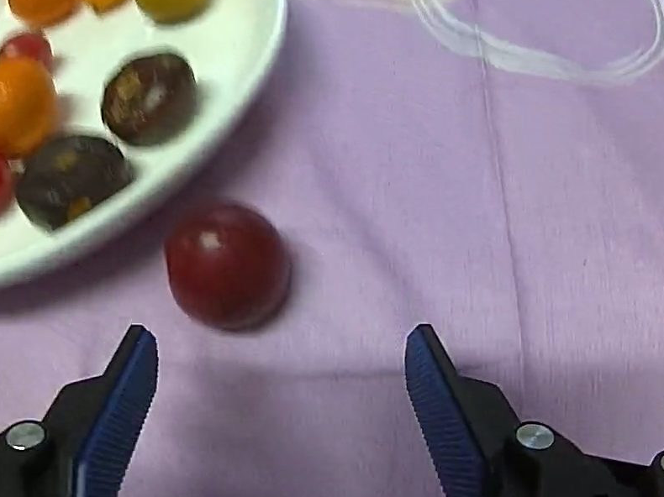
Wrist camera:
If you flipped this picture across its horizontal axis, on which side of the dark red tomato at (226, 258) would the orange at (11, 107) be: left or right?
Left
If x-coordinates increased from the right edge toward the left edge, would the dark red tomato at (226, 258) have a lower x-coordinate than the orange at (11, 107)?
Yes
Sliding the white plate at (230, 46) straight sideways out of the frame, which way is the longer trip, left or right?
Right
